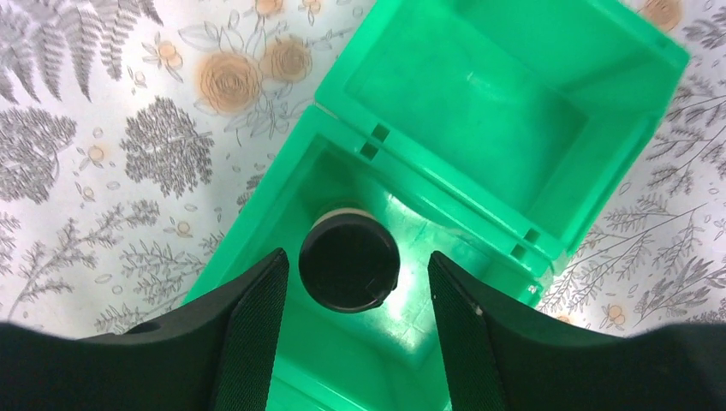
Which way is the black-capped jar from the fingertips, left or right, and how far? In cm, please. 0.4 cm left.
